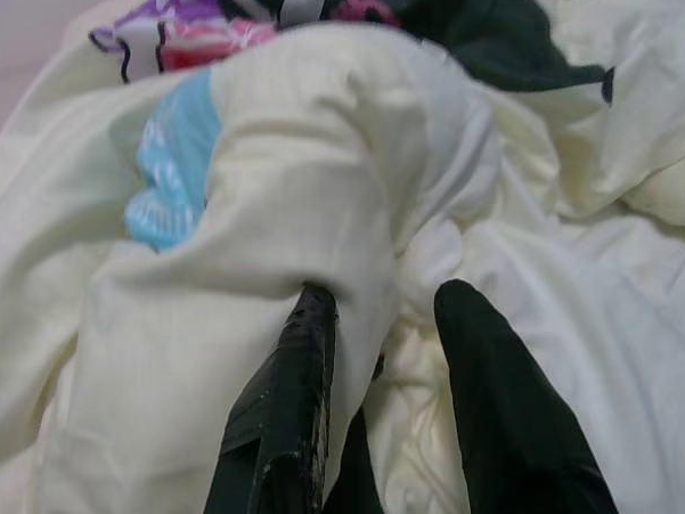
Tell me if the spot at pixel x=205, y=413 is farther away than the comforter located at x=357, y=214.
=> No
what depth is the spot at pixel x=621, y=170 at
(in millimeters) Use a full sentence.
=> The spot at pixel x=621, y=170 lies at roughly 225 millimeters from the camera.
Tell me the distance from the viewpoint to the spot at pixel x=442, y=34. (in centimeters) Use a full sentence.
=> In this image, the depth of the spot at pixel x=442, y=34 is roughly 20.2 centimeters.
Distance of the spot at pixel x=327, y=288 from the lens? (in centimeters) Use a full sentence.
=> The spot at pixel x=327, y=288 is at a depth of 11.2 centimeters.
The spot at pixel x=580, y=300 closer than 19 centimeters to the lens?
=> Yes
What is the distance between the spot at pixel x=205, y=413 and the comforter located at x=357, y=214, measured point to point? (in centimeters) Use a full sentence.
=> Measured point to point, the spot at pixel x=205, y=413 and the comforter located at x=357, y=214 are 6.0 centimeters apart.
